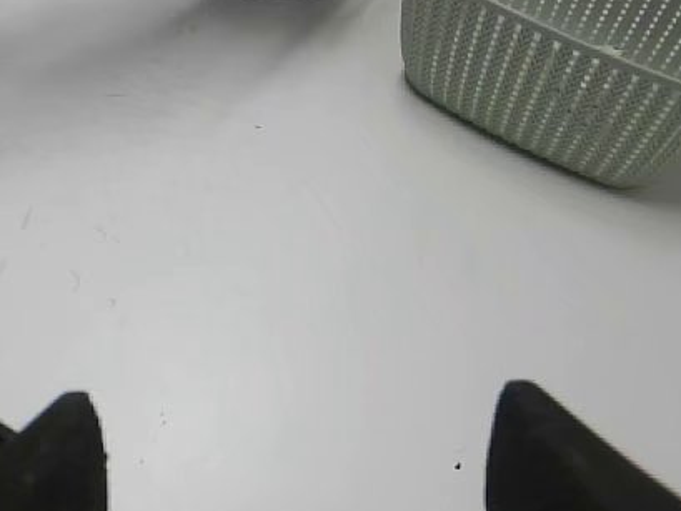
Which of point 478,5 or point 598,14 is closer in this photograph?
point 478,5

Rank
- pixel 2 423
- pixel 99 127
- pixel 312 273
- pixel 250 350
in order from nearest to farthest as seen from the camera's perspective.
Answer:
1. pixel 2 423
2. pixel 250 350
3. pixel 312 273
4. pixel 99 127

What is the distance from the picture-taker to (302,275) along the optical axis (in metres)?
0.418

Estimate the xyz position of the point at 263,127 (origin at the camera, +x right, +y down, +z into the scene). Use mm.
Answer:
(-45, -76, 485)

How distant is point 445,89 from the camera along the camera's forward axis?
50.0cm

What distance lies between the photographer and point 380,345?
1.302ft

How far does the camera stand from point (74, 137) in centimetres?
45.8

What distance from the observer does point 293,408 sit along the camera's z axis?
36.8 centimetres

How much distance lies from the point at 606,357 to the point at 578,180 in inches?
4.97

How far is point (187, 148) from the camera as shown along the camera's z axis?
46.5 centimetres

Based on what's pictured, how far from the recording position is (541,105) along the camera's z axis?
0.466 metres

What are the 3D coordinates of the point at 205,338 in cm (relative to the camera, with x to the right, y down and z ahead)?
(-6.4, 4.0, 38.5)

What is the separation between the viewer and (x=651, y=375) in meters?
0.409

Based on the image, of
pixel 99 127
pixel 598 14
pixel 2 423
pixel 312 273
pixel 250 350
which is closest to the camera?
pixel 2 423

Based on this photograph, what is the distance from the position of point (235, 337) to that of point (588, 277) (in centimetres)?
19.4

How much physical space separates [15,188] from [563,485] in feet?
1.287

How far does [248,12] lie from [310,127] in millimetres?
115

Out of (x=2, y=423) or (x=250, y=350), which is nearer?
(x=2, y=423)

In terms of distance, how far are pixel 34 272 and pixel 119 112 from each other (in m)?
0.123

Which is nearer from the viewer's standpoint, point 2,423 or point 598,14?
point 2,423

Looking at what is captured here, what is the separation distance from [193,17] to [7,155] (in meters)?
0.167

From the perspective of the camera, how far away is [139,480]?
337 millimetres

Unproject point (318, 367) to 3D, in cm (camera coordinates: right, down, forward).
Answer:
(-1.0, 5.3, 38.4)
